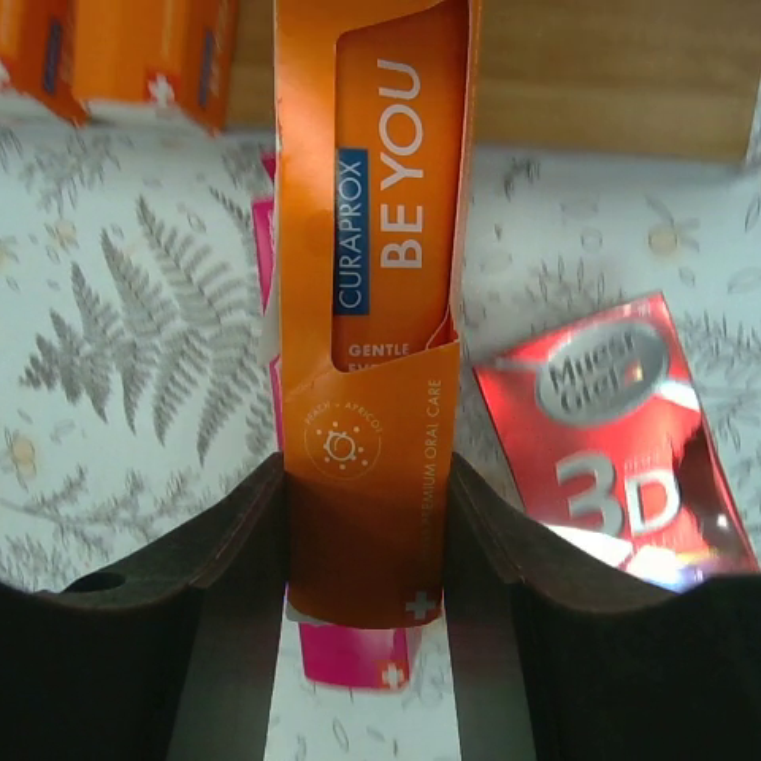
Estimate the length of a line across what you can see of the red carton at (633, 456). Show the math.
Physical size ≈ 5.3 cm
Edges: (521, 495), (707, 431)
Size in the image = √((707 − 521)² + (495 − 431)²) = 197 px
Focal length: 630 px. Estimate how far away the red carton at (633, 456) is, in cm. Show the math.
Distance = focal length × physical size ÷ size in the image = 630 × 5.3 ÷ 197 = 16.9 cm
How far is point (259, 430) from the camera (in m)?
0.234
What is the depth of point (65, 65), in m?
0.201
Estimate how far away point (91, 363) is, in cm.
24.3
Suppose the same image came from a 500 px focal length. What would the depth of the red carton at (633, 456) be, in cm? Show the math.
Distance = focal length × physical size ÷ size in the image = 500 × 5.3 ÷ 197 = 13.5 cm
